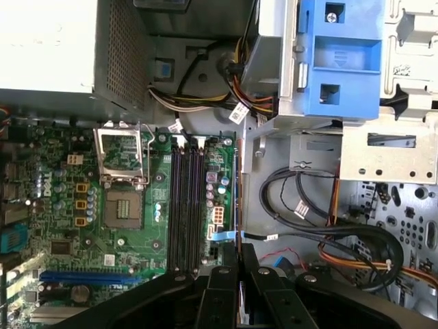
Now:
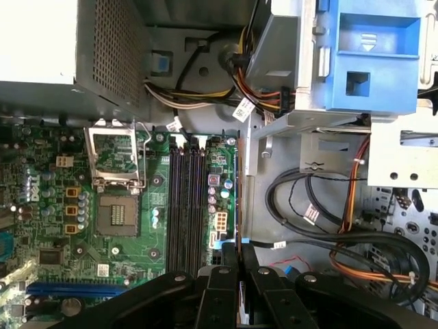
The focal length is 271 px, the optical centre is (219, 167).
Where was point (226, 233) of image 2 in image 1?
[223, 226]
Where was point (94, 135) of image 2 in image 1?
[102, 135]
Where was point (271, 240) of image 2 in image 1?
[264, 233]
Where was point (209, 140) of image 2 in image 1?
[207, 140]
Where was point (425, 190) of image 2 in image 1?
[402, 187]
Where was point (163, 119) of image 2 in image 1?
[165, 121]
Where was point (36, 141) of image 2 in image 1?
[49, 141]
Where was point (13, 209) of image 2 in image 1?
[27, 203]
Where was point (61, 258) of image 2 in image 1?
[71, 248]
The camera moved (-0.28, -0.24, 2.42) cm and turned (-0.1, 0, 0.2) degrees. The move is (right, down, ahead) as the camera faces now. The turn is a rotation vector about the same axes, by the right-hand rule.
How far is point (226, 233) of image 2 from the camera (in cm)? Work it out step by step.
Match in image 1: (223, 226)
Lens distortion: small
Corrected for the turn = (223, 226) rotated by (0.1, 0, -0.2) degrees = (223, 225)
Disparity in y = 225 - 233 = -8 px, too small to triangulate
Depth ≈ 27.1 cm
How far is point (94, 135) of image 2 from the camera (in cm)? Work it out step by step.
Match in image 1: (102, 135)
Lens distortion: small
Corrected for the turn = (102, 135) rotated by (0.1, 0, -0.2) degrees = (102, 135)
Disparity in x = 102 - 94 = 8 px, too small to triangulate
Depth ≈ 25.5 cm
